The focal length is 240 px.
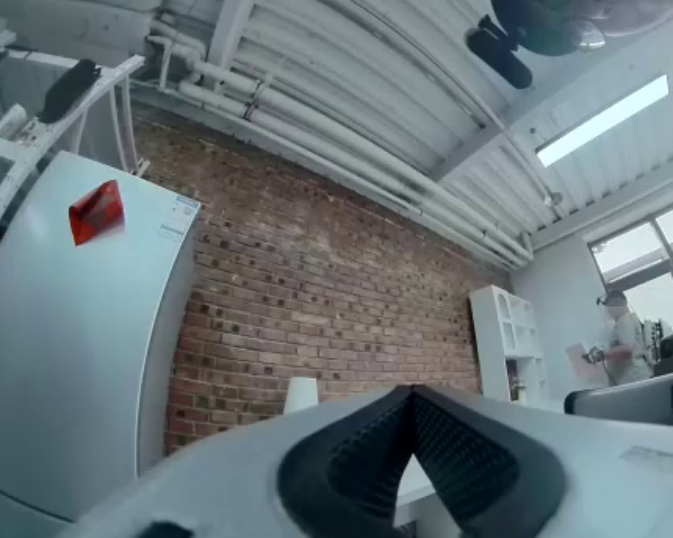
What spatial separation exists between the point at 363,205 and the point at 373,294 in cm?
76.0

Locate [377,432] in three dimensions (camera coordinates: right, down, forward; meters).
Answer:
(0.013, 0.061, 0.077)

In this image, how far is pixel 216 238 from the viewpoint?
50.15 inches

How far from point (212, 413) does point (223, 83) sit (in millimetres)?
1735

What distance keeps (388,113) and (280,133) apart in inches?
32.40

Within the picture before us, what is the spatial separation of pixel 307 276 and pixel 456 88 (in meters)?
1.679

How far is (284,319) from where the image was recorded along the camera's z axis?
1268mm

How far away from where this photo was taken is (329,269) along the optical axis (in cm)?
151.5

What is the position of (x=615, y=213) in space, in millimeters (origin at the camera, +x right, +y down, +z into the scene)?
(3224, -729, 1542)

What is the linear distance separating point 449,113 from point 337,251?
1.387 metres

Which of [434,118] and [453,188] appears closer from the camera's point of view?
[434,118]

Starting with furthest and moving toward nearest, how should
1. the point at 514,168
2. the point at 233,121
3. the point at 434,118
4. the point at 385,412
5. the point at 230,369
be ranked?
the point at 514,168 → the point at 434,118 → the point at 233,121 → the point at 230,369 → the point at 385,412

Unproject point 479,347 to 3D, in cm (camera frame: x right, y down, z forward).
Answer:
(121.9, 70.6, 174.5)

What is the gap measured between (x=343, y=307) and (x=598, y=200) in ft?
10.745

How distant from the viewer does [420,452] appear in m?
0.086

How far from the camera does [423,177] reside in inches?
65.34

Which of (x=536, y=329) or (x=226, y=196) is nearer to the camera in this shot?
(x=226, y=196)

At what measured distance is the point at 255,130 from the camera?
4.659ft

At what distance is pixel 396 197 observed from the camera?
1852 mm

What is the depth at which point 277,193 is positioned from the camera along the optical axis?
1.563 metres

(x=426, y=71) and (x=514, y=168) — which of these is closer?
(x=426, y=71)

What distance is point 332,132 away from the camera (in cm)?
141.4

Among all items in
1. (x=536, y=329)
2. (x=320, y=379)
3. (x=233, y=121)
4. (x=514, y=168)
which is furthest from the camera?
(x=536, y=329)
